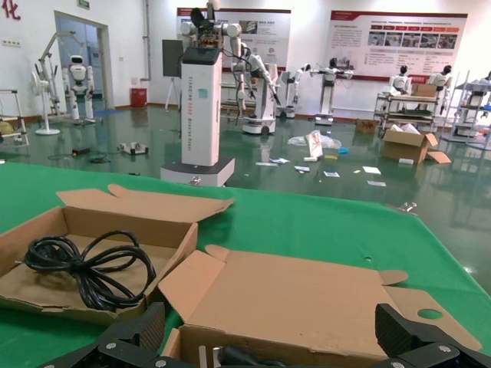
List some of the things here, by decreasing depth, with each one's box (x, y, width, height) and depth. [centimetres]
- red box: [130, 88, 17, 19]; 687.8 cm
- white humanoid robot: [277, 64, 34, 55]; 684.9 cm
- white humanoid robot: [310, 58, 43, 68]; 644.6 cm
- white humanoid robot: [381, 65, 31, 46]; 593.6 cm
- metal shelf: [389, 95, 50, 9]; 578.4 cm
- metal shelf: [441, 132, 41, 11]; 578.1 cm
- white robot: [417, 65, 36, 50]; 556.4 cm
- white humanoid robot: [232, 43, 48, 91]; 556.0 cm
- white humanoid robot: [62, 55, 33, 68]; 548.3 cm
- clear plastic bag: [288, 135, 53, 15]; 502.6 cm
- white standing fan: [31, 71, 29, 65]; 493.8 cm
- open cardboard box: [382, 130, 69, 34]; 440.2 cm
- white robot: [160, 0, 82, 186]; 267.3 cm
- open cardboard box: [0, 185, 233, 139]; 50.1 cm
- coiled black cable: [25, 230, 131, 81]; 41.7 cm
- open cardboard box: [159, 245, 321, 123]; 34.5 cm

